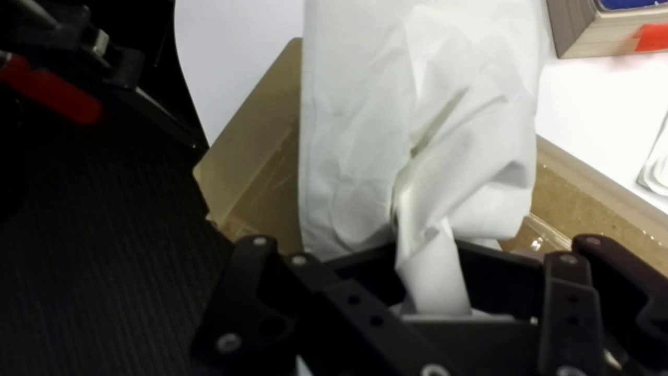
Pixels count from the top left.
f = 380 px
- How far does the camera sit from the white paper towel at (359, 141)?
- 5.0 in
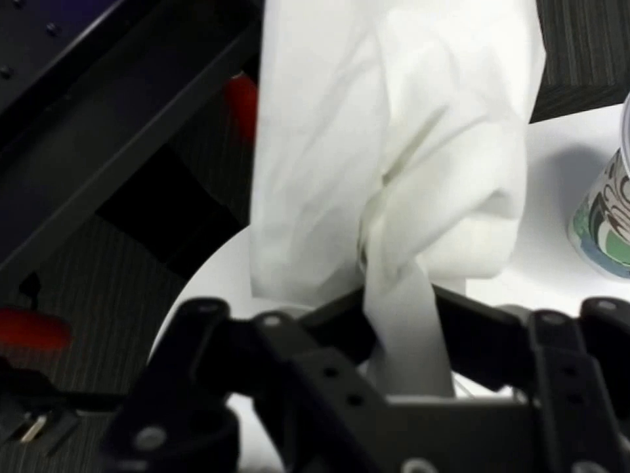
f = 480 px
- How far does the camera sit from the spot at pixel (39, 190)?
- 7.7 in
